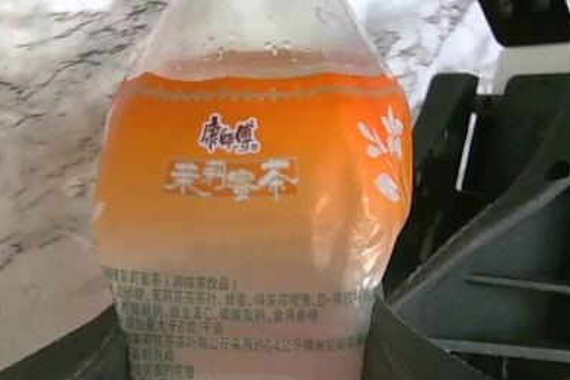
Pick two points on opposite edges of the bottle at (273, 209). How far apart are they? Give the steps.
Real size ~ 5.9 cm
Edge pixels: (94, 209), (407, 209)
Size in pixels = 407 - 94 = 313 px
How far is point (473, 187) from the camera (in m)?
0.242
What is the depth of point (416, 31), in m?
0.360
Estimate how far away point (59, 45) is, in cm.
18.0
